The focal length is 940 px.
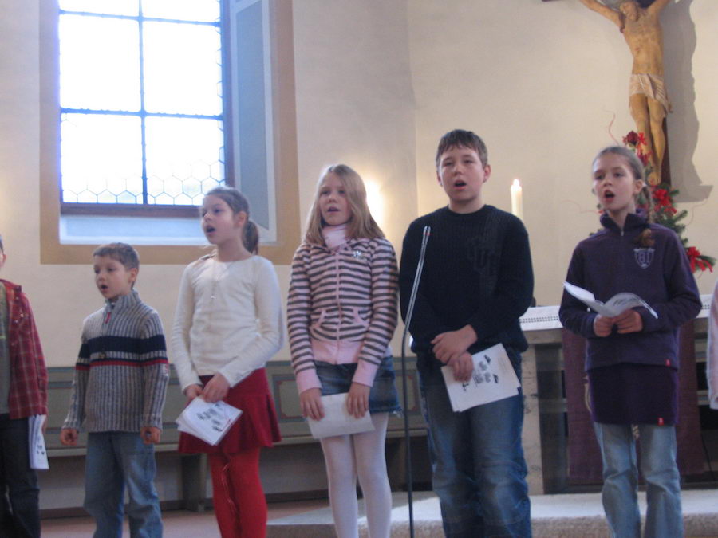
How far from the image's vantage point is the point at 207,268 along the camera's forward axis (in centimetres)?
340

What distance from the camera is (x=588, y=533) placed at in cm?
363

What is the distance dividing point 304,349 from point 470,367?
558 millimetres

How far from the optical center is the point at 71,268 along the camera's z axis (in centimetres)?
597

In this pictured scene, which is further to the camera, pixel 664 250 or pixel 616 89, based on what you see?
pixel 616 89

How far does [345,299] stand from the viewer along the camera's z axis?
2.94 metres

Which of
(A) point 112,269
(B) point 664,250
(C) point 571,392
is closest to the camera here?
(B) point 664,250

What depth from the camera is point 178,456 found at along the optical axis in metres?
6.12

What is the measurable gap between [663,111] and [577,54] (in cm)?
80

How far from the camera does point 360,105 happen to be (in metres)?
6.72

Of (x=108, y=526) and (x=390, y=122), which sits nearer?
(x=108, y=526)

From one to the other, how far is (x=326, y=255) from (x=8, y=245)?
11.5 feet

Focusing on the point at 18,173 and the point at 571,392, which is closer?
the point at 571,392

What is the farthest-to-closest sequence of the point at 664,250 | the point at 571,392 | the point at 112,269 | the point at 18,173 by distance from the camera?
1. the point at 18,173
2. the point at 571,392
3. the point at 112,269
4. the point at 664,250

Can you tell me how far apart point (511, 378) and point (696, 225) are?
383 centimetres

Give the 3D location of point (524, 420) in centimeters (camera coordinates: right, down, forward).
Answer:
(77, 71, 441)

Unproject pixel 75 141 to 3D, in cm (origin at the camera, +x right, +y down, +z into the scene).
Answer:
(-197, -89, 656)

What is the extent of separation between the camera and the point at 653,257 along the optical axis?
9.83 ft

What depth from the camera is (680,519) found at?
2836 mm

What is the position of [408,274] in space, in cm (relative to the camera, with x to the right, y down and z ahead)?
(15, 2, 284)

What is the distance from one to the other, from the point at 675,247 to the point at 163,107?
183 inches

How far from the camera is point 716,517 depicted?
3566 millimetres

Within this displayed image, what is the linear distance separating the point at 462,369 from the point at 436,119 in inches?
174
